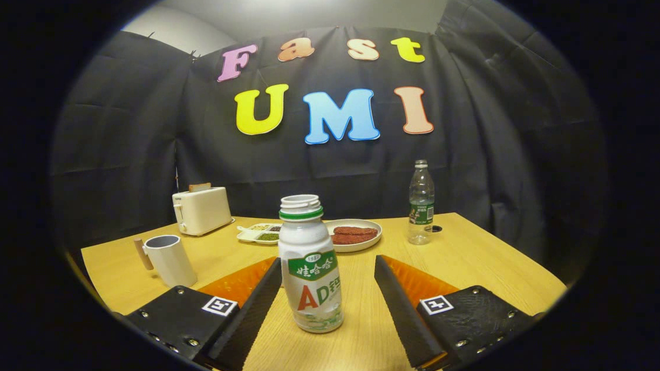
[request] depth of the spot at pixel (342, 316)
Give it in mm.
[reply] The camera is 171 millimeters from the spot at pixel (342, 316).
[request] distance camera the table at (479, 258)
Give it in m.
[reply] Around 0.256 meters.
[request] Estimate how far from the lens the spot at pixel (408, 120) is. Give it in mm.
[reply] Approximately 761 millimeters.
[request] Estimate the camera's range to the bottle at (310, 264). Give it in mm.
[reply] The bottle at (310, 264) sits about 141 millimeters away.
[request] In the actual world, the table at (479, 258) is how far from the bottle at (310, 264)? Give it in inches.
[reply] 13.1 inches
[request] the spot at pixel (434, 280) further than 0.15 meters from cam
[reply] No
